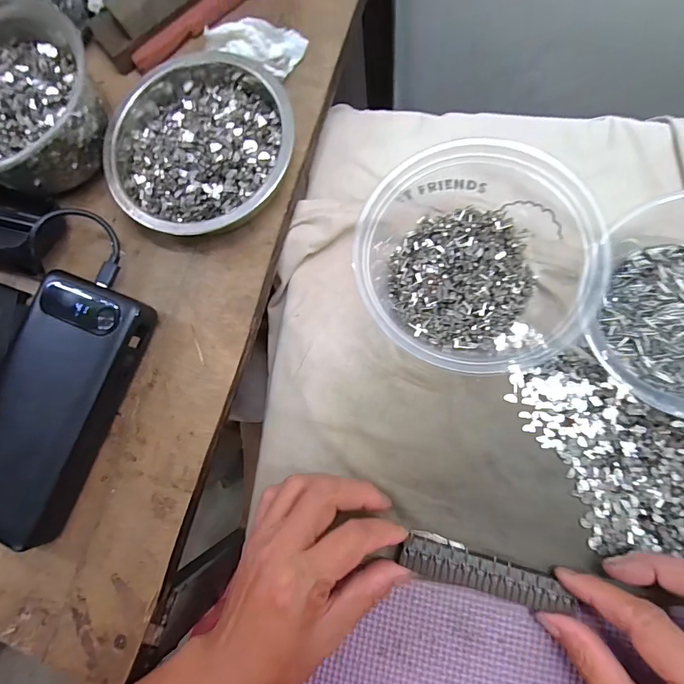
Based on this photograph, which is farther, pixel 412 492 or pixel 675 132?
pixel 675 132

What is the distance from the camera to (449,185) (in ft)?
0.980

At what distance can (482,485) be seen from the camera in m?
0.250

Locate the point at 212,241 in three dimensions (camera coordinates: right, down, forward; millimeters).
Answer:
(-85, -66, 270)

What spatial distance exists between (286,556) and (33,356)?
0.189 m

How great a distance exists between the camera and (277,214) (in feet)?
0.878

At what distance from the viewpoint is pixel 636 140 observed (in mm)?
286

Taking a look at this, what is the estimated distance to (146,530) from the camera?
24.4 centimetres

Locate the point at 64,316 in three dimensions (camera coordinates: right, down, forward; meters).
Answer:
(-0.166, -0.015, 0.246)

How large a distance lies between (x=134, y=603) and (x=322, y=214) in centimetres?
26.7

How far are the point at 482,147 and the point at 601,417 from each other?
17.2 centimetres

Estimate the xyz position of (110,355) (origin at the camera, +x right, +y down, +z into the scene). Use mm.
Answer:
(-135, 8, 240)

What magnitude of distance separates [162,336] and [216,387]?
0.165 ft

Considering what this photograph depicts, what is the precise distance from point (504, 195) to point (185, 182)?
0.706ft

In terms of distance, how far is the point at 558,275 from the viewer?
26.5cm

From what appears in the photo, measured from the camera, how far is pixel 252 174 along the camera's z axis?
25.2 cm

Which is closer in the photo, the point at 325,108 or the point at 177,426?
the point at 177,426

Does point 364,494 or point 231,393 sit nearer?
point 364,494

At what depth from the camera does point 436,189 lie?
0.299 m

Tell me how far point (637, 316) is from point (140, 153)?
334 millimetres

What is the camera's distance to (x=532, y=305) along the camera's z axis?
0.267 m
